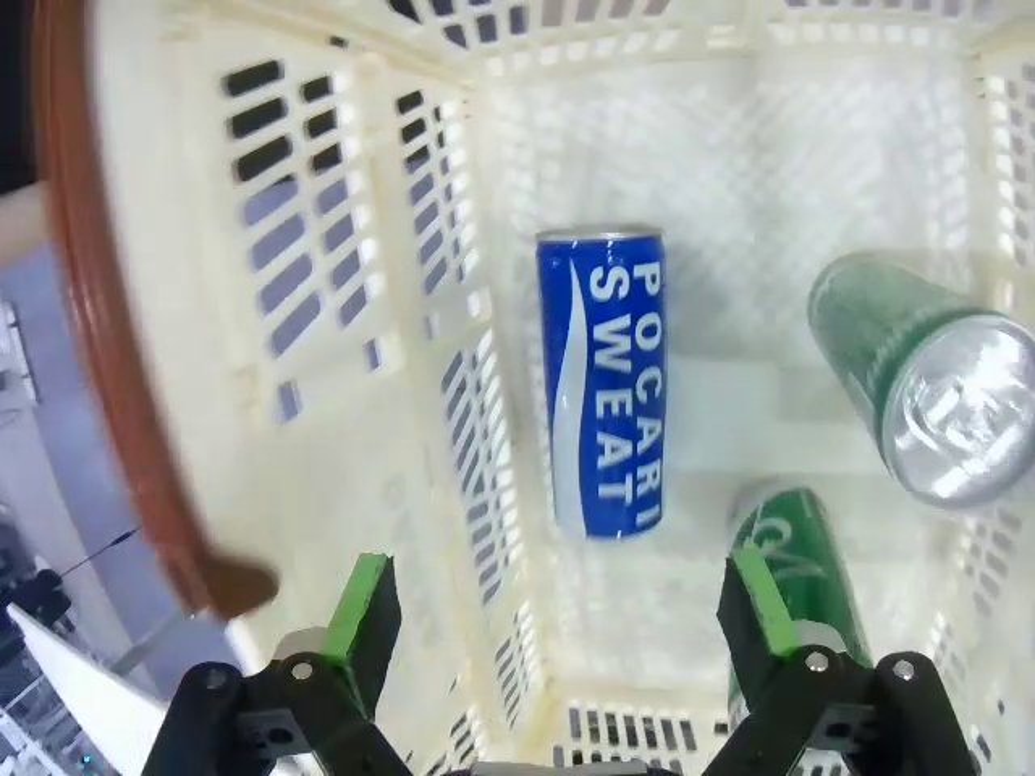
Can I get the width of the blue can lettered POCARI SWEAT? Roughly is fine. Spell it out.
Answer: Two inches.
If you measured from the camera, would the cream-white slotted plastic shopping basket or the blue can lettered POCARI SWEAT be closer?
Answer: The cream-white slotted plastic shopping basket.
